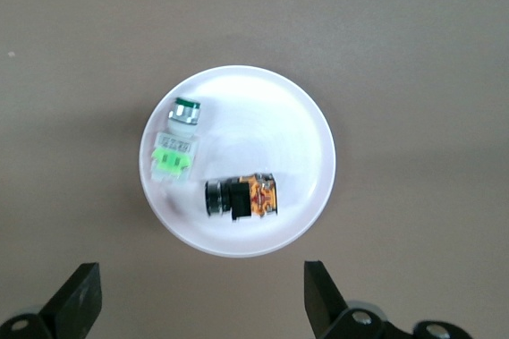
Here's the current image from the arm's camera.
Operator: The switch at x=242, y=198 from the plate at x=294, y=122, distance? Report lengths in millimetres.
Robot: 87 millimetres
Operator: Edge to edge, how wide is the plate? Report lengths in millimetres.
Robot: 187 millimetres
